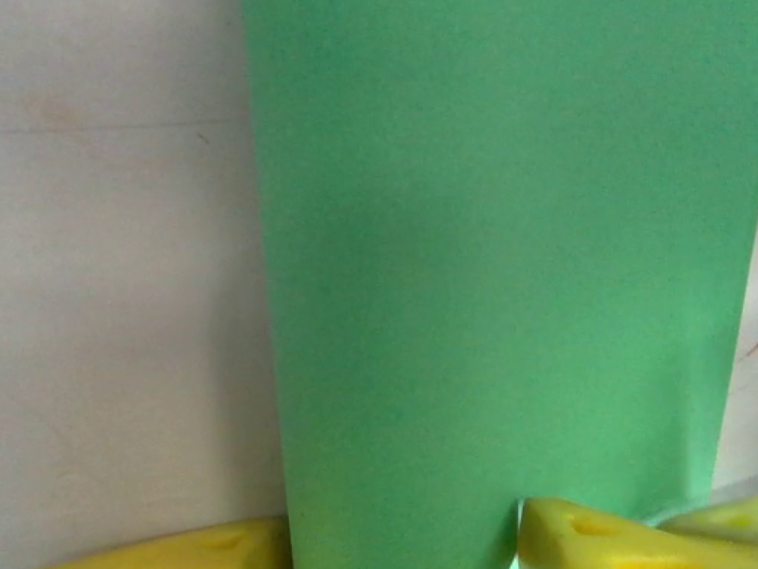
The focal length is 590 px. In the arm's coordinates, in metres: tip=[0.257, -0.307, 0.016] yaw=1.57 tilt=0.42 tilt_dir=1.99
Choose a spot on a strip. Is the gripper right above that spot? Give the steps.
Strip: pixel (501, 252)
Going straight down, the gripper lands at: (391, 528)
Offset right in the picture ≈ 0.014 m
Offset up in the picture ≈ 0.045 m
Picture right, in the arm's axes = (cos(yaw), sin(yaw)) = (cos(1.57), sin(1.57)) = (0.001, 1.000)
Picture up, in the arm's axes = (-sin(yaw), cos(yaw)) = (-1.000, 0.001)
Move = offset right × picture right + offset up × picture up = 0.014 × (0.001, 1.000) + 0.045 × (-1.000, 0.001) = (-0.045, 0.014) m
New position = tip + move = (0.257, -0.307) + (-0.045, 0.014) = (0.212, -0.293) m
Distance to move = √((-0.045)² + 0.014²) = 0.047 m
Lined up (within 0.02 m)? 0.047 ≥ 0.02, so no
